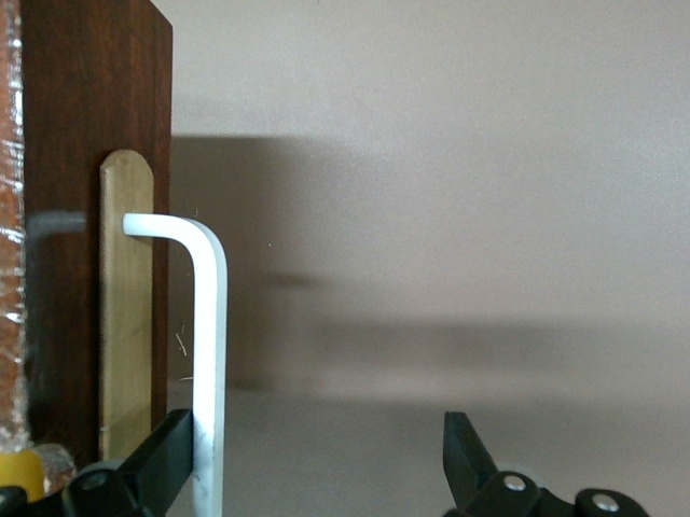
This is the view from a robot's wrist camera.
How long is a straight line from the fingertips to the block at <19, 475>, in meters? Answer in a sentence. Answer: Measured at the fingertips, my distance to the block at <19, 475> is 0.096 m.
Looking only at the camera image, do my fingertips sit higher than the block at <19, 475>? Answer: Yes.
